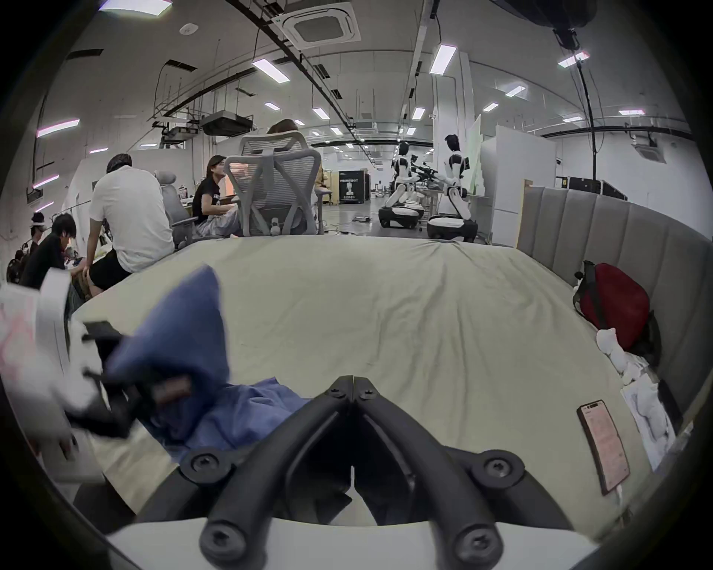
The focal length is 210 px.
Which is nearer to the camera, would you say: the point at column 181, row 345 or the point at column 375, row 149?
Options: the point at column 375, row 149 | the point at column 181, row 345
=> the point at column 181, row 345
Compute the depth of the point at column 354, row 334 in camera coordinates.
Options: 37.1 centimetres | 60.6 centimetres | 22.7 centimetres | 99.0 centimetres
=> 37.1 centimetres
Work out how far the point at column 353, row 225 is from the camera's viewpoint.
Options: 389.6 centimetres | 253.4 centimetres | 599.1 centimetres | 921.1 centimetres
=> 389.6 centimetres
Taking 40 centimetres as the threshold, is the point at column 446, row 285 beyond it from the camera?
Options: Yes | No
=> Yes
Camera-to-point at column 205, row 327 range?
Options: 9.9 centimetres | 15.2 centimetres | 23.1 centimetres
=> 15.2 centimetres
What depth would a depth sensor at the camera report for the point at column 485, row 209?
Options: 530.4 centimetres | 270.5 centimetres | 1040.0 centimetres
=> 270.5 centimetres
